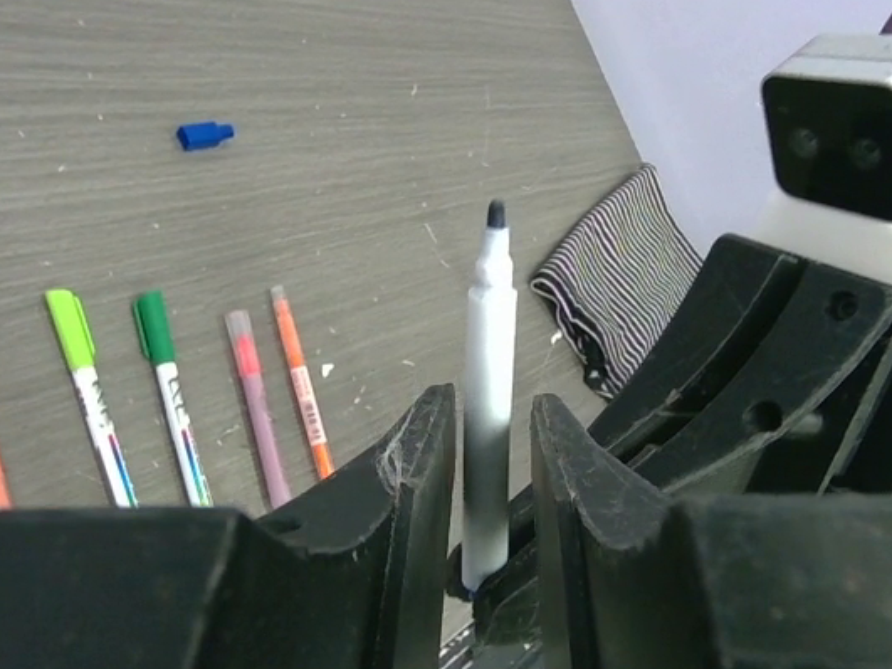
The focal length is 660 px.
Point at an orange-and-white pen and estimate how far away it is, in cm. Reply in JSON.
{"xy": [288, 333], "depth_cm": 40.6}
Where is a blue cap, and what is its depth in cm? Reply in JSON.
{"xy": [195, 136], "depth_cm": 40.3}
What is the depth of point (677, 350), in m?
0.17
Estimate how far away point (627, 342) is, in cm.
63.2
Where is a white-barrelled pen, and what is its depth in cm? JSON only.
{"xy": [493, 296], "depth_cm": 11.8}
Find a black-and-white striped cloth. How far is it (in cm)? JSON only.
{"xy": [617, 279], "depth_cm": 66.3}
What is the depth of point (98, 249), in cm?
35.3
